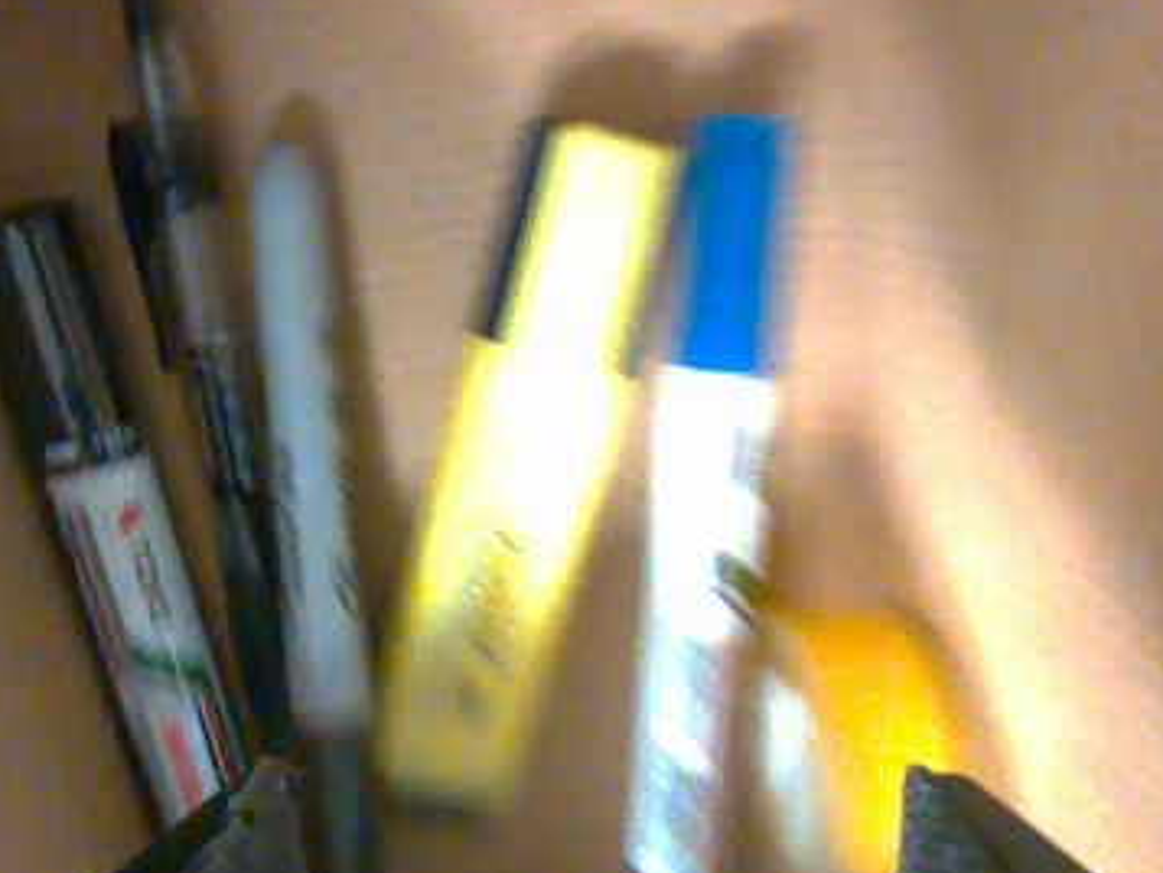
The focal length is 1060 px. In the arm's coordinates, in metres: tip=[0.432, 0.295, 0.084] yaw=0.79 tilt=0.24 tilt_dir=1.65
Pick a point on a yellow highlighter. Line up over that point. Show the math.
Yellow highlighter: pixel (535, 425)
Spot straight below the gripper: (536, 545)
Offset right in the image ≈ 0.000 m
Offset up in the image ≈ 0.020 m
Image right, in the arm's axes = (cos(yaw), sin(yaw)) = (cos(0.79), sin(0.79)) = (0.704, 0.710)
Image up, in the arm's axes = (-sin(yaw), cos(yaw)) = (-0.710, 0.704)
Move = offset right × image right + offset up × image up = 0.000 × (0.704, 0.710) + 0.020 × (-0.710, 0.704) = (-0.014, 0.014) m
New position = tip + move = (0.432, 0.295) + (-0.014, 0.014) = (0.418, 0.309) m
Length of the move = √((-0.014)² + 0.014²) = 0.01980 m
Already lined up (within 0.02 m)? 0.01980 < 0.02, so yes
